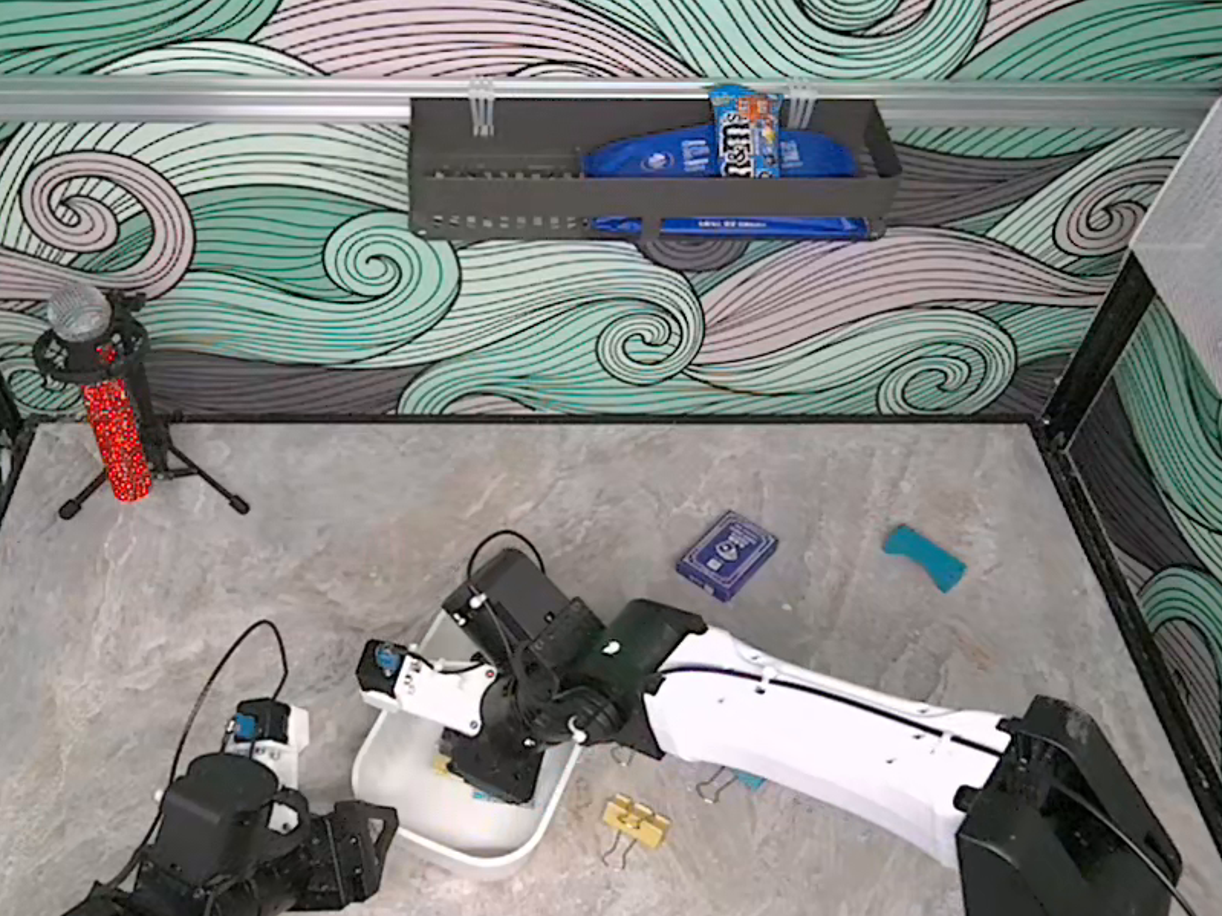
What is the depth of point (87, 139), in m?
1.025
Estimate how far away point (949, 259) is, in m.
1.121
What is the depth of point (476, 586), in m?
0.683
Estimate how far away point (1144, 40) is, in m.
0.952
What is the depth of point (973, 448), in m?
1.213
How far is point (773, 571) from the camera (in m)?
1.106
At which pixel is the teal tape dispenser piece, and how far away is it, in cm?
(944, 569), 110.0 cm
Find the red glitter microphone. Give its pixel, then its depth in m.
(123, 454), 1.046 m
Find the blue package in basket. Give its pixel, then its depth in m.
(750, 138), 0.918 m
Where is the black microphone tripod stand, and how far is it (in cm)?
(117, 357), 95.5 cm
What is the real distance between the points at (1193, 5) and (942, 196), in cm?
23.8
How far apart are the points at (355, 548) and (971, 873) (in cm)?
74.4
